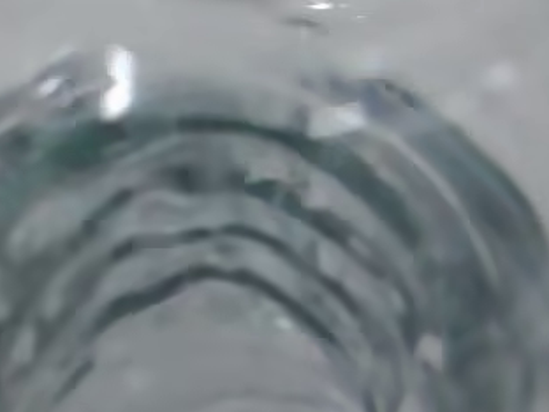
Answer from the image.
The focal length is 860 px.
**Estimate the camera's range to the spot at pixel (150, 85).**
About 0.301 m.

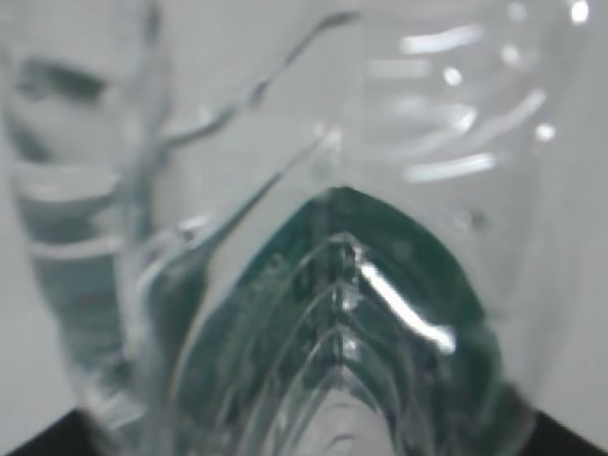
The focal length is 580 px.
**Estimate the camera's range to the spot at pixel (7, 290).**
About 0.236 m.

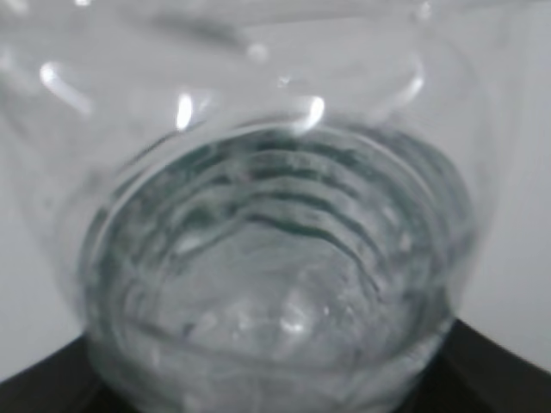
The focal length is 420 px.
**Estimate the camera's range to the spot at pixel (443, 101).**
About 0.256 m.

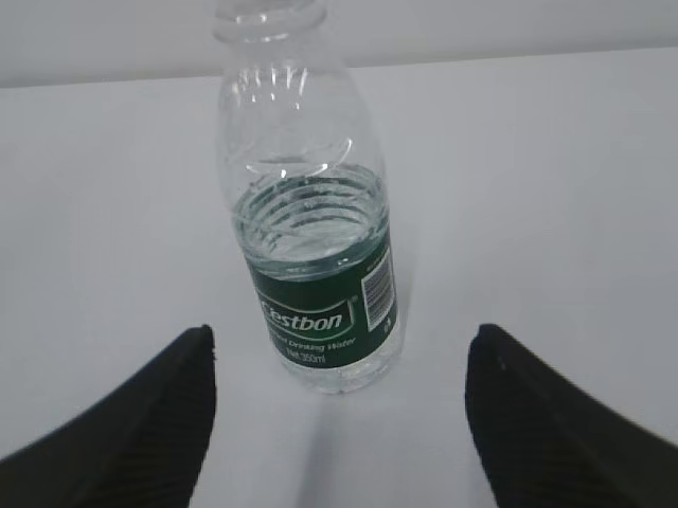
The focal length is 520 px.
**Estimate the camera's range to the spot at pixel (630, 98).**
About 0.384 m.

